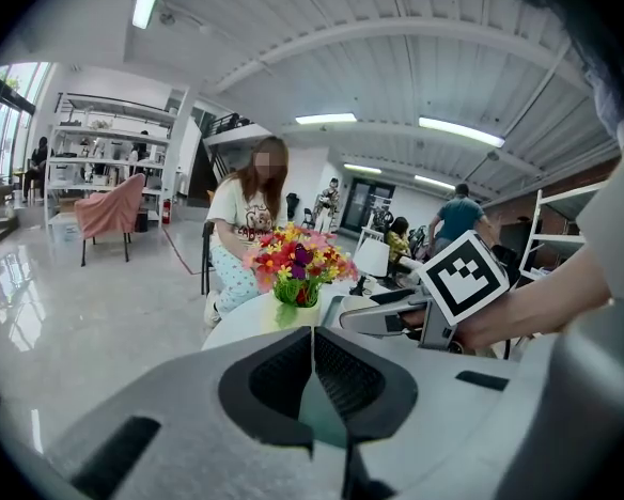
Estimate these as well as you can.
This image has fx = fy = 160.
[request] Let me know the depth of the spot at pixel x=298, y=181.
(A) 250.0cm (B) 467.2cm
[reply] B
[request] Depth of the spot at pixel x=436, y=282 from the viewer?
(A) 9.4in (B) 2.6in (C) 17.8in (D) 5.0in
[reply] D
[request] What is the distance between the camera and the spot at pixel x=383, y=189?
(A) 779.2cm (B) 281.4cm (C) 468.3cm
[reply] C
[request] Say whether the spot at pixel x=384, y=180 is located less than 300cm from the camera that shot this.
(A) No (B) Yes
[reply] A
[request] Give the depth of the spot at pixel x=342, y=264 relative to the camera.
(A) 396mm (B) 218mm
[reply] B
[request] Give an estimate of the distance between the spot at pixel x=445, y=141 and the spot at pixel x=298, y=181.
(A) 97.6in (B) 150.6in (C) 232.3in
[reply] B
